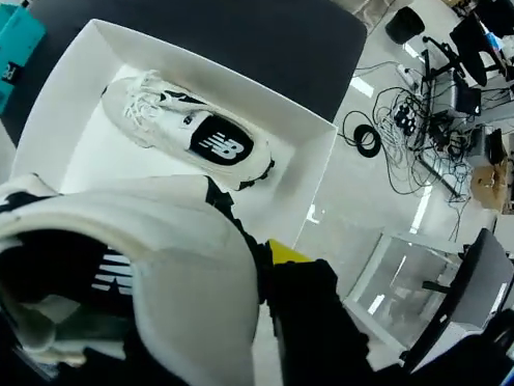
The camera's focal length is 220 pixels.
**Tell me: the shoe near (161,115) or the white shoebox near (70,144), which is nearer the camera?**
shoe

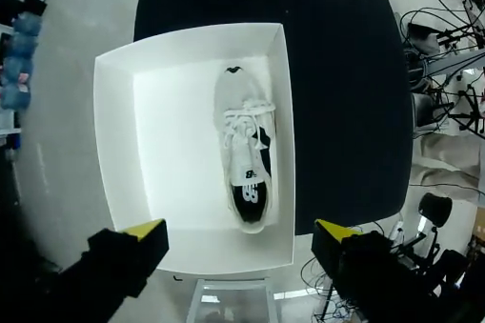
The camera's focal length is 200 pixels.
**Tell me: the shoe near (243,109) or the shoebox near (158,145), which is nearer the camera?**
shoe

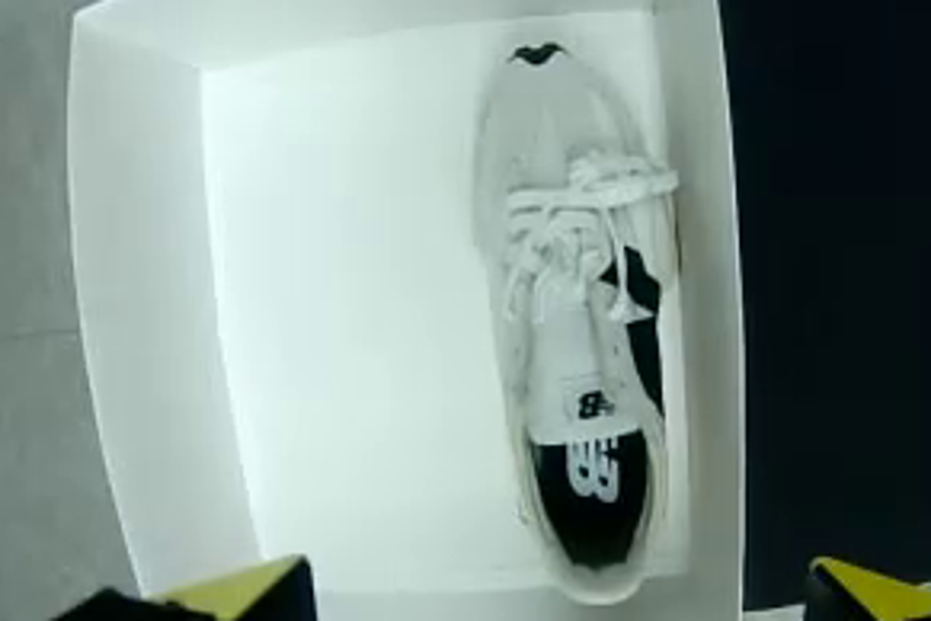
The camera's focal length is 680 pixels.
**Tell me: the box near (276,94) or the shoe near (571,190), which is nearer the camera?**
shoe

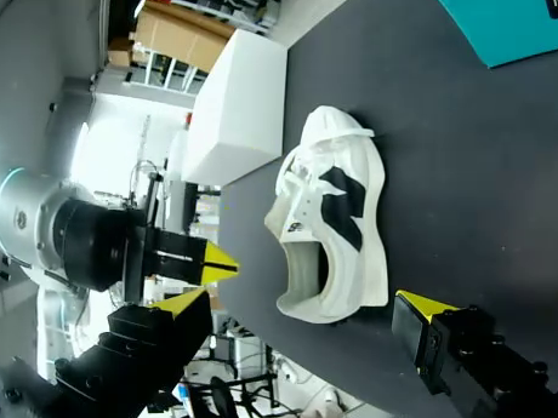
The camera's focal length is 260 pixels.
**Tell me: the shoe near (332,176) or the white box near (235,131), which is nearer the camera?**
shoe

